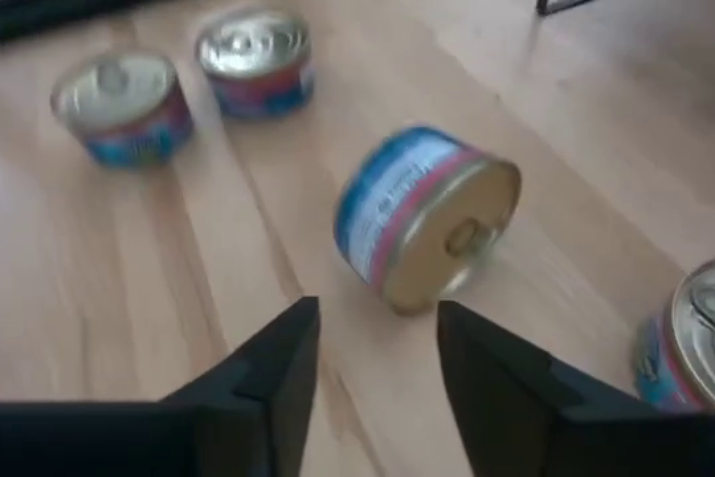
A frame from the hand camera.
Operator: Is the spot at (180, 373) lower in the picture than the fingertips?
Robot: Yes.
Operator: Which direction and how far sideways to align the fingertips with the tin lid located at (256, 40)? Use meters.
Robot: Something like 0.075 m left.
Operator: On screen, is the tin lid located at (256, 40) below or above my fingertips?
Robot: In the image, the tin lid located at (256, 40) is above the fingertips.
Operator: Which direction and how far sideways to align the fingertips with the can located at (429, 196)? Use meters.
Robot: Something like 0.023 m right.
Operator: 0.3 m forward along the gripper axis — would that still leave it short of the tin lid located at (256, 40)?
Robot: no
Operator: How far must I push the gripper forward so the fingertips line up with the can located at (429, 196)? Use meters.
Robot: 0.066 m or so.
